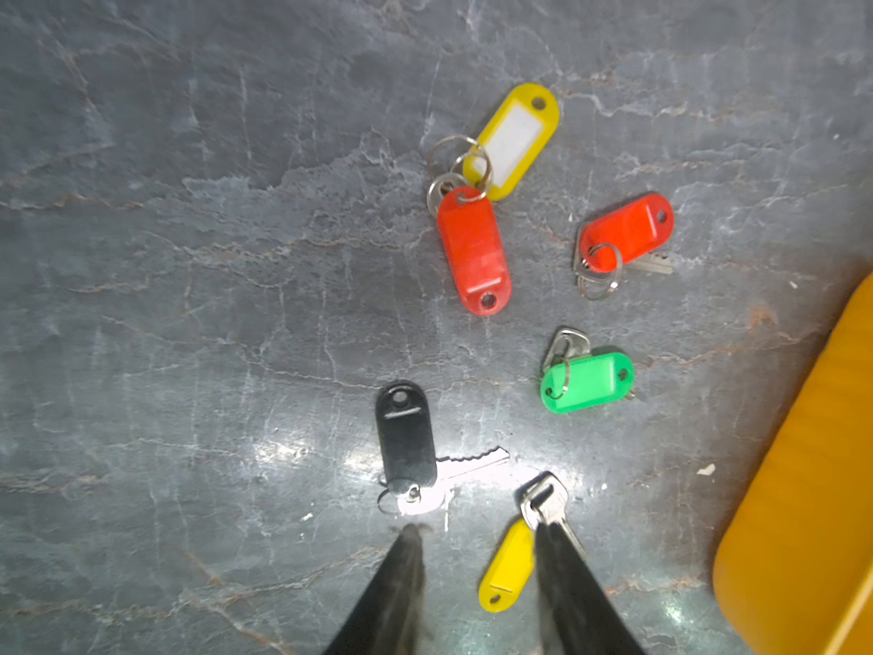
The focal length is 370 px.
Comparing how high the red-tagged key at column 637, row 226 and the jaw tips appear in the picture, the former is higher.
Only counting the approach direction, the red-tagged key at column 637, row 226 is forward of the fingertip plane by 4 in.
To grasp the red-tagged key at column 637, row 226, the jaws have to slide right.
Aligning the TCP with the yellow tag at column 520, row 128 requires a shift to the right.
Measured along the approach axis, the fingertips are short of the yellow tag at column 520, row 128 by 4 in.
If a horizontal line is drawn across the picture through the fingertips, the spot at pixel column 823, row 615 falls below it.
